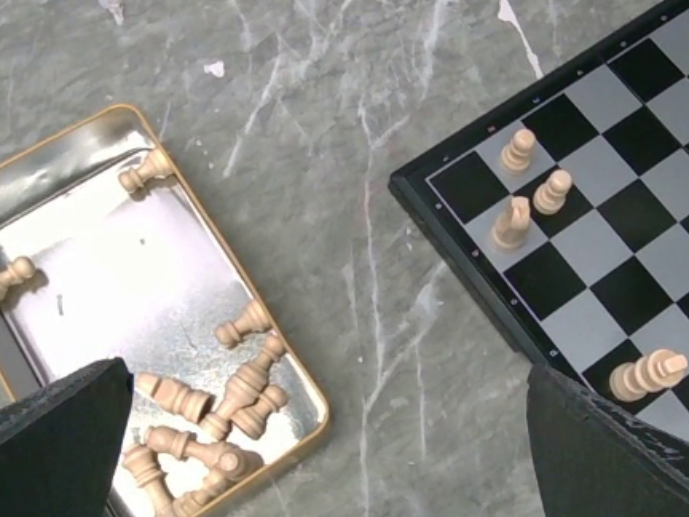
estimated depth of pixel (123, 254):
14.6 inches
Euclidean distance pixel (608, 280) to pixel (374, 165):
5.5 inches
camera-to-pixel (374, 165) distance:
15.3 inches
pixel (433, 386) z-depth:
13.8 inches
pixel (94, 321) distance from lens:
14.1 inches
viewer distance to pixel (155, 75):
16.0 inches
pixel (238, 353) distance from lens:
13.9 inches
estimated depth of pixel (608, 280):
13.8 inches
